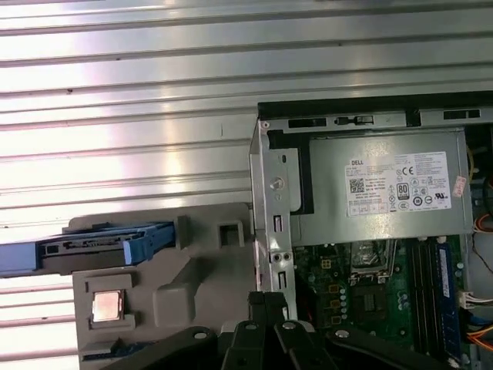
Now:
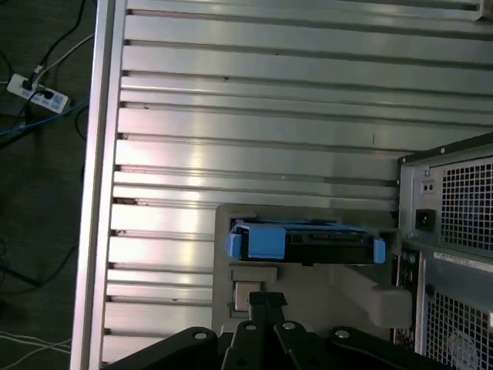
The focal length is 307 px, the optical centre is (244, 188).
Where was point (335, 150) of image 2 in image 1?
[188, 147]
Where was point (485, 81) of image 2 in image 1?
[334, 56]
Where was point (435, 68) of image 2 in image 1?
[281, 50]
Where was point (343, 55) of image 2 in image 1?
[186, 50]
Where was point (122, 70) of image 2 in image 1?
out of view
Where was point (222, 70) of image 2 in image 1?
[65, 83]
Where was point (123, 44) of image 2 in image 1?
out of view
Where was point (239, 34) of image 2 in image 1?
[78, 44]
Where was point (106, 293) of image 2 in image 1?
out of view
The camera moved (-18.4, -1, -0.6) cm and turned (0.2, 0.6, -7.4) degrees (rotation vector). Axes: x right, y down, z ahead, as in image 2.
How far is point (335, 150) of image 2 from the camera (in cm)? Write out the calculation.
Match in image 1: (188, 147)
Lens distortion: small
Corrected for the turn = (188, 147) rotated by (-0.2, -0.6, 7.4) degrees = (190, 141)
Shift in x = 190 - 335 = -145 px
Pixels from centre = 190 - 244 = -54 px
Depth = (focal length * move right - pixels from centre * move ahead) / shift = (307 * (-18.4) - (-54) * (-0.6)) / (-145) = (-5648.8 - 32.4) / (-145) = -5681.2 / (-145) = 39.2 cm
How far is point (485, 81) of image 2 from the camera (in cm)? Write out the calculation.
Match in image 1: (334, 56)
Lens distortion: small
Corrected for the turn = (334, 56) rotated by (-0.2, -0.6, 7.4) degrees = (346, 70)
Shift in x = 346 - 485 = -139 px
Pixels from centre = 346 - 244 = 102 px
Depth = (focal length * move right - pixels from centre * move ahead) / shift = (307 * (-18.4) - 102 * (-0.6)) / (-139) = (-5648.8 - (-61.2)) / (-139) = -5587.6 / (-139) = 40.2 cm
